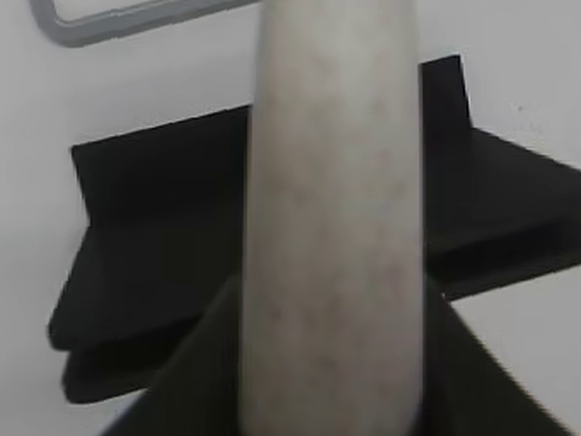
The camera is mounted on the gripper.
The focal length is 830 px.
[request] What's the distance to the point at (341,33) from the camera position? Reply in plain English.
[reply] From where the picture was taken, the point at (341,33) is about 3 in away.
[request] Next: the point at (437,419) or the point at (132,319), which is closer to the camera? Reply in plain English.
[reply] In this photo, of the point at (437,419) and the point at (132,319), the one closer to the camera is the point at (437,419).
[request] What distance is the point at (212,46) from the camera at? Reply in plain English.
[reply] The distance from the camera to the point at (212,46) is 13 in.
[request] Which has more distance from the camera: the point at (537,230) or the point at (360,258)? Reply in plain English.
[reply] Measured from the camera, the farther of the point at (360,258) and the point at (537,230) is the point at (537,230).
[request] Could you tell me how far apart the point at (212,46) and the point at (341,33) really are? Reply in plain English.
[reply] Straight-line distance, the point at (212,46) to the point at (341,33): 10 in.
